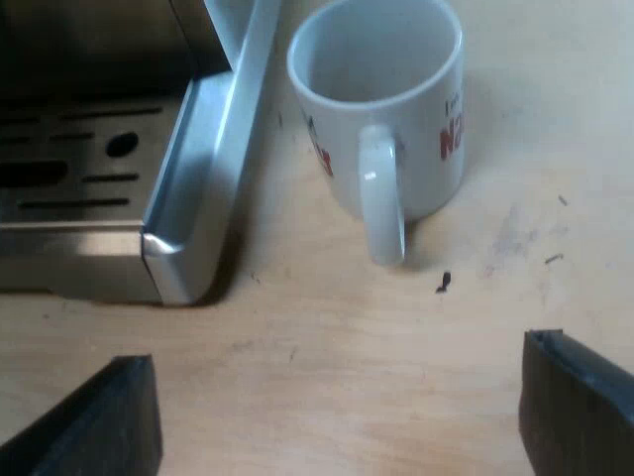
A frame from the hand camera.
What is the Euclidean distance between the wooden table at <327, 327> and the mug at <381, 109>?
a: 25.2 cm
b: 11.5 cm
b
What is the Euclidean distance between the point at <103, 407> and the point at <618, 223>?
a: 49.0 cm
b: 28.8 cm
b
What is the Euclidean distance between the point at <555, 338> and the point at <139, 437>?
a: 12.2 cm
b: 7.2 cm
c: 4.3 cm
b
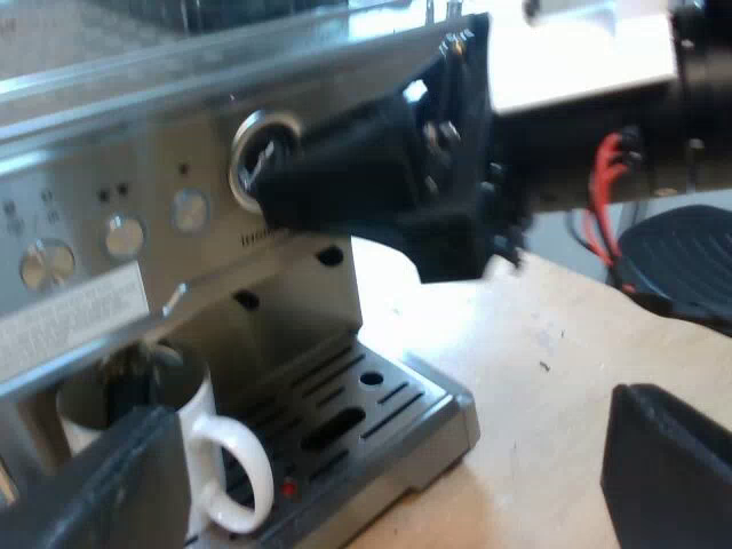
What is the Euclidean distance between the white mug at <204, 467> and the point at <428, 462>?
a: 16.9 cm
b: 8.9 cm
a
What is the Euclidean distance between the point at <534, 368> and the point at <687, 340>?
a: 23.6 cm
b: 34.9 cm
c: 16.0 cm
c
What is the Euclidean distance between the point at <72, 160> and the point at <293, 47>?
a: 18.6 cm
b: 7.3 cm
c: 4.6 cm
d: 11.7 cm
d
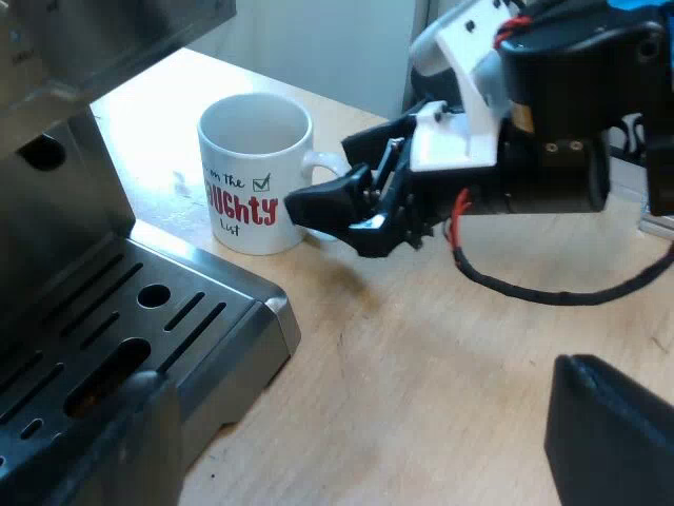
What is the Euclidean distance between the point at <304, 292> and the white mug at <253, 174>?
a: 36.1 cm
b: 9.4 cm
c: 23.1 cm
d: 14.7 cm
b
What is the Euclidean distance between the point at <101, 198> and the point at <5, 439>?
a: 15.1 cm
b: 21.7 cm
c: 10.5 cm
d: 31.2 cm
a
What is the Euclidean distance between the point at <262, 489> and the point at <575, 415>?
a: 58.9 cm
b: 13.6 cm
c: 28.3 cm
c
